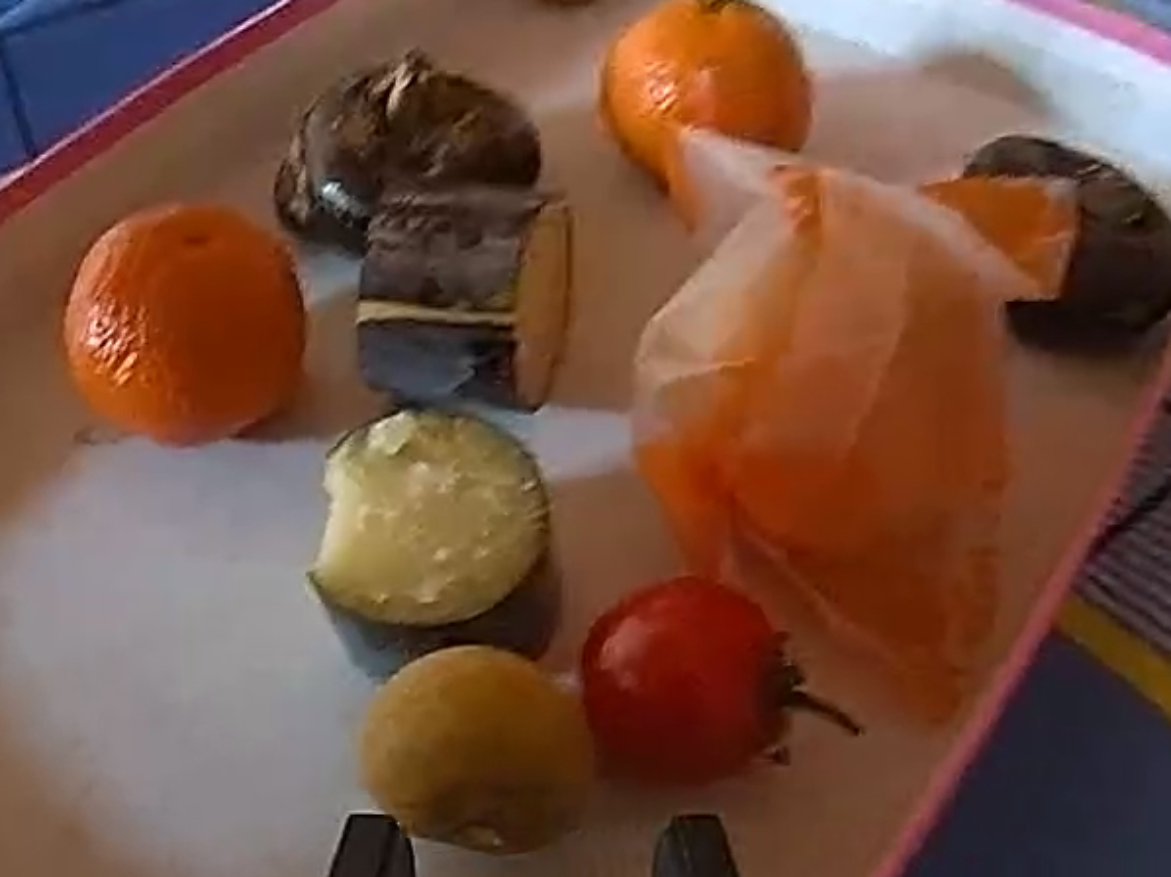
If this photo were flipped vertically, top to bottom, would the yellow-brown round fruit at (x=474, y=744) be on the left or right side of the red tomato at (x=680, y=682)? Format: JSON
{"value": "left"}
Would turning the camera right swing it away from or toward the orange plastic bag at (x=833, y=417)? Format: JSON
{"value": "toward"}
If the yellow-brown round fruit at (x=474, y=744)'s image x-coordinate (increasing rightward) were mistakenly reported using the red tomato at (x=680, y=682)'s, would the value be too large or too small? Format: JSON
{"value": "too large"}
